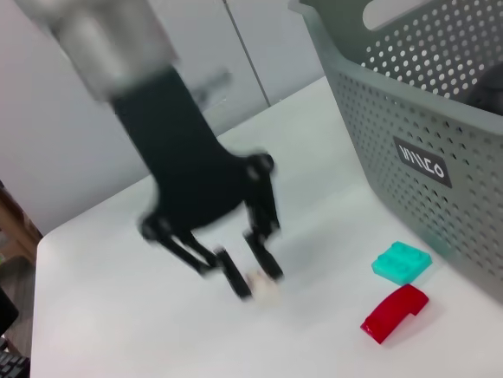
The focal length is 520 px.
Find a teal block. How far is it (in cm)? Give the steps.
Position in the image: (402, 263)
Endpoints: (387, 278), (416, 248)
Span in the image = √((416 − 387)² + (278 − 248)²) = 42 px
True span ≈ 3.2 cm
Depth = focal length × true span / span in the image = 520 × 3.2 / 42 = 39.6 cm
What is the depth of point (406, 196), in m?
0.384
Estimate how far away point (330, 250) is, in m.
0.450
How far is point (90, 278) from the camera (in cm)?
57.8
